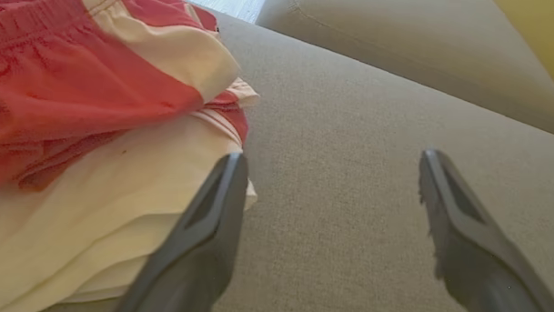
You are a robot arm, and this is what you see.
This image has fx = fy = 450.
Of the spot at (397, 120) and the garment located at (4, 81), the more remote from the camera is the spot at (397, 120).
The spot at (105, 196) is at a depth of 22 cm.
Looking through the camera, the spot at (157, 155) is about 24 cm away.
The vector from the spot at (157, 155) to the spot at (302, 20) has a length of 49 cm.
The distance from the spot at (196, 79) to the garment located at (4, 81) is 9 cm.
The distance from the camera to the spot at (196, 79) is 24 cm.
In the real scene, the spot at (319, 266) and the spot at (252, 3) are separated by 134 cm, point to point.
